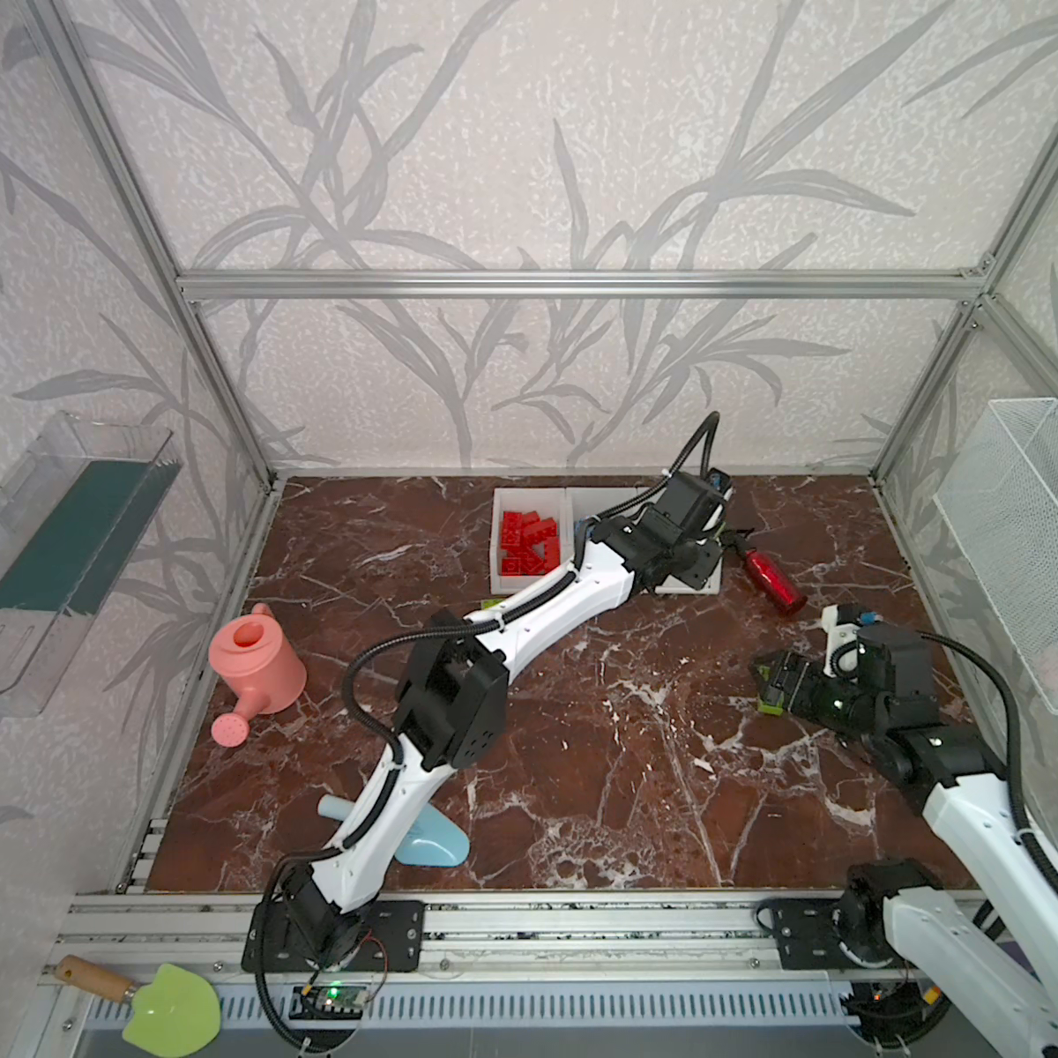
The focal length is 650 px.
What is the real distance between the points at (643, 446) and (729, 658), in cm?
44.3
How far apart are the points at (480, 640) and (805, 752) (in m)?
0.564
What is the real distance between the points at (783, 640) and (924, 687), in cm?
39.3
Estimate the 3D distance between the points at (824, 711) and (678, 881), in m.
0.282
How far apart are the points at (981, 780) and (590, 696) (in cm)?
50.2
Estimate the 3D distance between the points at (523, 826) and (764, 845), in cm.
30.6
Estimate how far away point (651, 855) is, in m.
0.812
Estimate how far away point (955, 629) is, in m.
1.068
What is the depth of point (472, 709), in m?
0.553
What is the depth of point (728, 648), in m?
0.998
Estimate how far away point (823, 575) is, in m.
1.088
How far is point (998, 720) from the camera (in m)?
0.968
